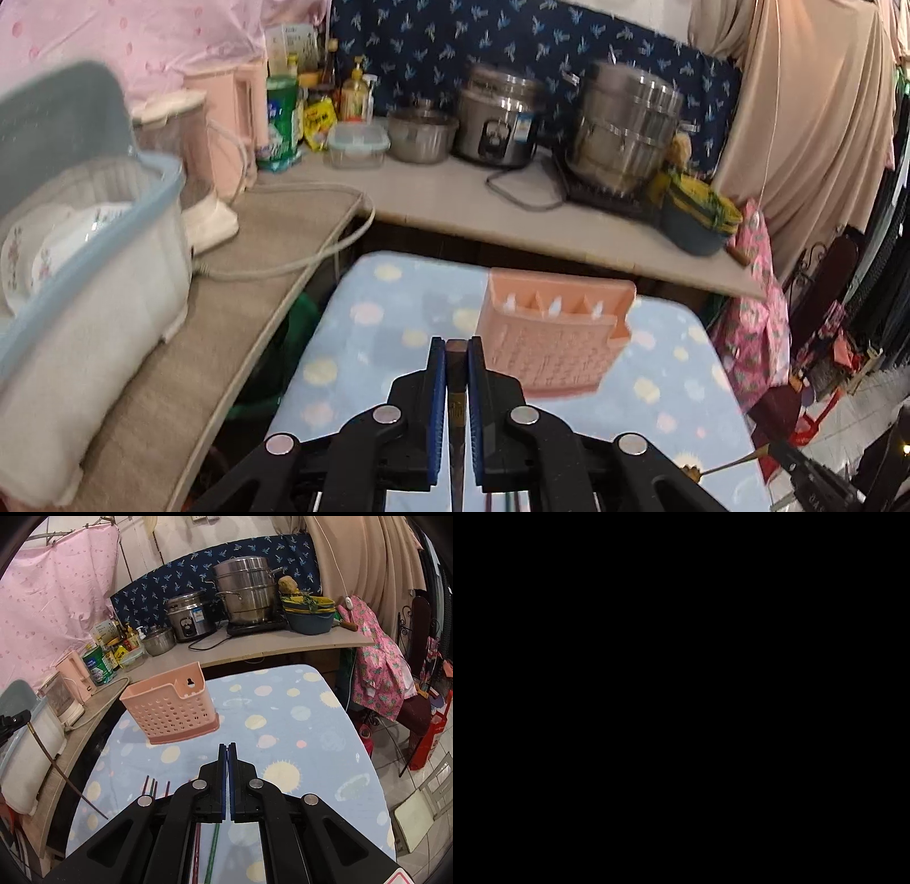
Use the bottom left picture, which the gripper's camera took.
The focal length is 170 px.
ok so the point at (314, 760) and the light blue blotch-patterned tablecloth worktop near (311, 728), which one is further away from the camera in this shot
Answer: the light blue blotch-patterned tablecloth worktop near (311, 728)
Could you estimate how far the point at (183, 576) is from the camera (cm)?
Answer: about 86 centimetres
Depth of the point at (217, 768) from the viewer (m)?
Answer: about 0.09 metres
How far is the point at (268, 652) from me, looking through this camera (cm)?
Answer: about 59 centimetres
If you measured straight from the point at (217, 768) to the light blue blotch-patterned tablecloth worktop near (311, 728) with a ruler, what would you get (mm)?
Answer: about 290 millimetres
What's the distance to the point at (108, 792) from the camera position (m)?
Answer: about 0.31 metres
